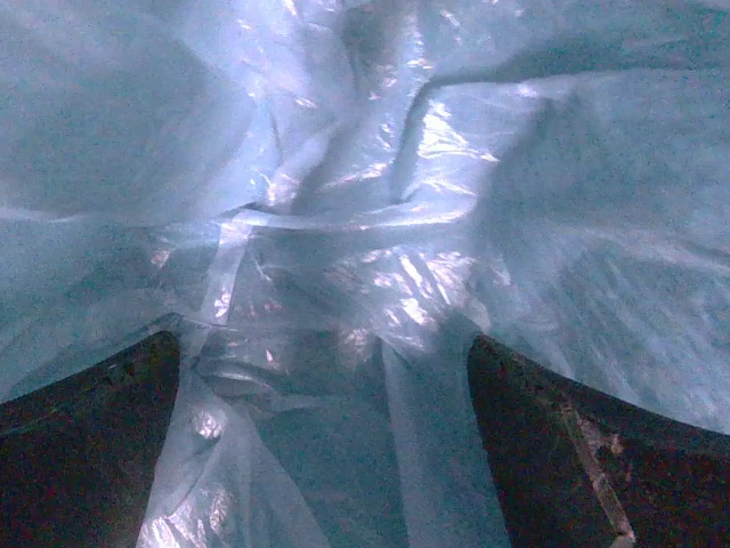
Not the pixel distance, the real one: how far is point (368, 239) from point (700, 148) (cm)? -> approximately 9.3 cm
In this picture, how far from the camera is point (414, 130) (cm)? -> approximately 12.7 cm
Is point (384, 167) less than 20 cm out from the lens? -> yes
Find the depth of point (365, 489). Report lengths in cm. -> approximately 13.5 cm
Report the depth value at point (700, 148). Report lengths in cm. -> approximately 13.8 cm
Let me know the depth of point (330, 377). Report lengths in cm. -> approximately 13.5 cm
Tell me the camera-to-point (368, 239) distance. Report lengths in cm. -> approximately 12.9 cm
